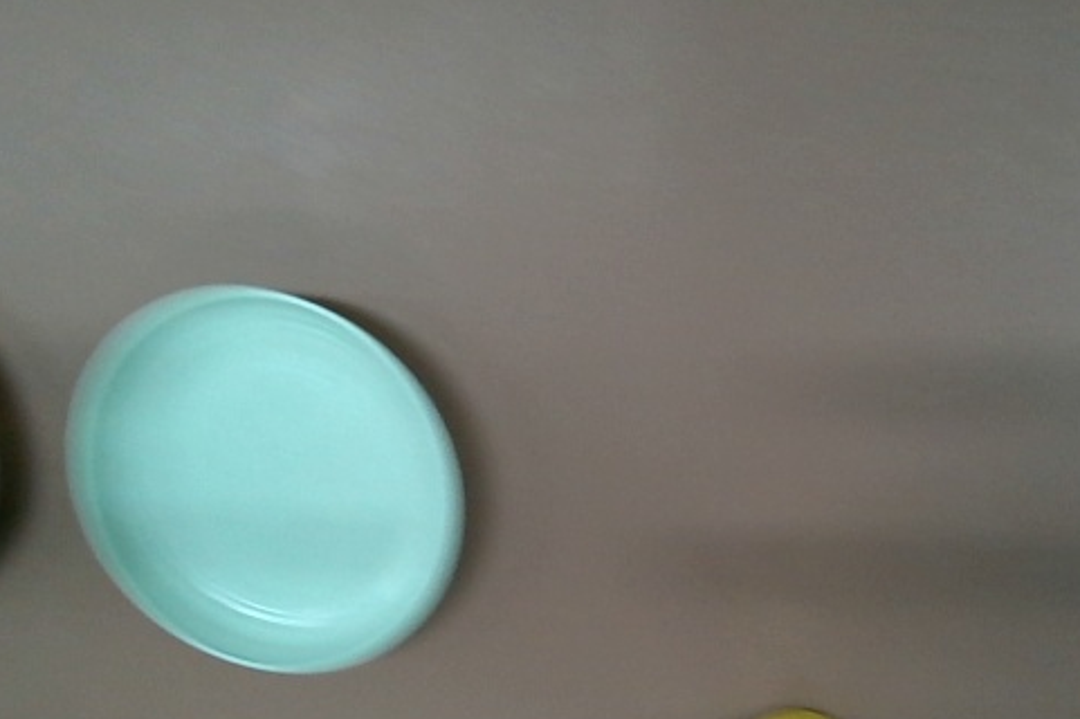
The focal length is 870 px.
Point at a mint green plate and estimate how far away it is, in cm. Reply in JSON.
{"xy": [266, 484], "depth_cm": 44.9}
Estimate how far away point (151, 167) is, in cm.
42.0
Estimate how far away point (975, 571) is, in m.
0.422
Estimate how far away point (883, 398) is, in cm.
40.6
